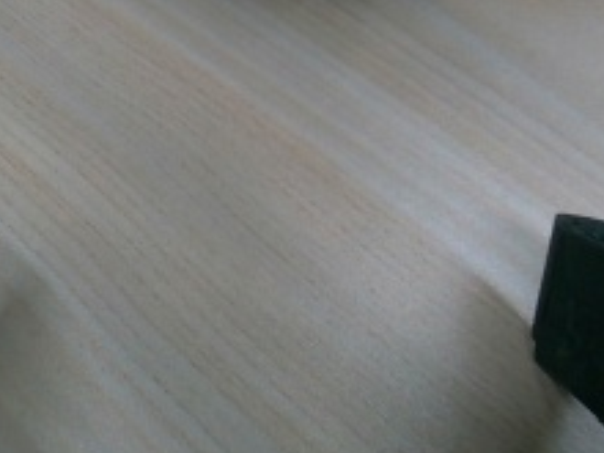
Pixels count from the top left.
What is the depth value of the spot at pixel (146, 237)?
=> 0.104 m.
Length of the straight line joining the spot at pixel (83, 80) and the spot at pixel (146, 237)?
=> ~0.038 m
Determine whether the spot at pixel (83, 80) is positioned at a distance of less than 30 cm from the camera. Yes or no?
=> yes
